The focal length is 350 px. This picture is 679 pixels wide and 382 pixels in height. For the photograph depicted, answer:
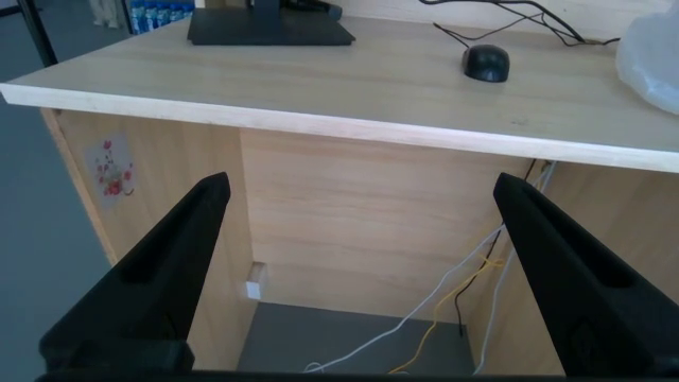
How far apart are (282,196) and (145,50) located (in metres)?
0.54

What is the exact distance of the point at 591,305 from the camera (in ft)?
0.26

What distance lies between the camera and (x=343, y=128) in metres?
0.27

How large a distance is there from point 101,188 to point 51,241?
1.29m

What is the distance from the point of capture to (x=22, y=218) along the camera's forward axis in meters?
1.43

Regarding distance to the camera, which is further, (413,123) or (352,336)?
(352,336)

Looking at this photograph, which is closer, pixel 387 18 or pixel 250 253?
pixel 387 18

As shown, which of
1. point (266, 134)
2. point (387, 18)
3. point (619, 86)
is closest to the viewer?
point (619, 86)

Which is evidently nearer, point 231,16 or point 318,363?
point 231,16

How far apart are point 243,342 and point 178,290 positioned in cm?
109.4

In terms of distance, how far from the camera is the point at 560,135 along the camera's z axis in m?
0.28

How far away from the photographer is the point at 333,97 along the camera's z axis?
30.5cm

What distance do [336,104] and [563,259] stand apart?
0.23 meters

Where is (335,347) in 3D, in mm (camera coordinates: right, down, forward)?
(6, 453, 1071)

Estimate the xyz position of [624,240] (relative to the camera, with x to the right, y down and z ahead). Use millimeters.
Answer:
(480, 63, 558)

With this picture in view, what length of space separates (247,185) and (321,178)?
0.19m

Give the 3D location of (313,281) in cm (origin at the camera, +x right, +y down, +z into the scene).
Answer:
(-6.5, 25.5, 109.7)

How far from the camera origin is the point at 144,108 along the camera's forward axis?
10.96 inches

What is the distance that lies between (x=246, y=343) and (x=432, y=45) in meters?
0.98

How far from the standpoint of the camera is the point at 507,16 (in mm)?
630

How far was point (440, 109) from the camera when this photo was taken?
0.990 ft

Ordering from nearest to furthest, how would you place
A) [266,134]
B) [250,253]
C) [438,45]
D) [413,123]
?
1. [413,123]
2. [438,45]
3. [266,134]
4. [250,253]

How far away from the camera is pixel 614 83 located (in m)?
0.42
